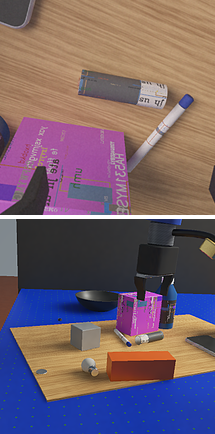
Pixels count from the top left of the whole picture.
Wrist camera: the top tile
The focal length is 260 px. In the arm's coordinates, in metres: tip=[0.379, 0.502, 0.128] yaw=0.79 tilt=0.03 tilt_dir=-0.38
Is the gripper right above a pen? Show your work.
Pen: at (159, 131)
Going straight down, the gripper lands at: (121, 100)
Offset right in the image ≈ 0.035 m
Offset up in the image ≈ -0.040 m
Image right, in the arm's axes = (cos(yaw), sin(yaw)) = (cos(0.79), sin(0.79)) = (0.704, 0.710)
Image up, in the arm's axes = (-sin(yaw), cos(yaw)) = (-0.710, 0.704)
Move = offset right × image right + offset up × image up = 0.035 × (0.704, 0.710) + (-0.040) × (-0.710, 0.704) = (0.053, -0.003) m
Target = tip + move = (0.379, 0.502) + (0.053, -0.003) = (0.432, 0.499) m
Length of the move = √(0.053² + (-0.003)²) = 0.053 m
Lined up (within 0.02 m)? 0.053 ≥ 0.02, so no
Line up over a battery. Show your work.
Battery: at (122, 90)
Going straight down, the gripper lands at: (121, 100)
Offset right in the image ≈ 0.000 m
Offset up in the image ≈ 0.010 m
Image right, in the arm's axes = (cos(yaw), sin(yaw)) = (cos(0.79), sin(0.79)) = (0.704, 0.710)
Image up, in the arm's axes = (-sin(yaw), cos(yaw)) = (-0.710, 0.704)
Move = offset right × image right + offset up × image up = 0.000 × (0.704, 0.710) + 0.010 × (-0.710, 0.704) = (-0.007, 0.007) m
Target = tip + move = (0.379, 0.502) + (-0.007, 0.007) = (0.372, 0.509) m
Length of the move = √((-0.007)² + 0.007²) = 0.010 m
Lined up before moving (within 0.02 m)? 0.010 < 0.02, so yes
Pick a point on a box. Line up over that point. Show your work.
Box: at (71, 174)
Going straight down, the gripper lands at: (121, 100)
Offset right in the image ≈ -0.038 m
Offset up in the image ≈ -0.037 m
Image right, in the arm's axes = (cos(yaw), sin(yaw)) = (cos(0.79), sin(0.79)) = (0.704, 0.710)
Image up, in the arm's axes = (-sin(yaw), cos(yaw)) = (-0.710, 0.704)
Move = offset right × image right + offset up × image up = -0.038 × (0.704, 0.710) + (-0.037) × (-0.710, 0.704) = (0.000, -0.053) m
Target = tip + move = (0.379, 0.502) + (0.000, -0.053) = (0.379, 0.449) m
Length of the move = √(0.000² + (-0.053)²) = 0.053 m
Lined up before moving (within 0.02 m)? 0.053 ≥ 0.02, so no
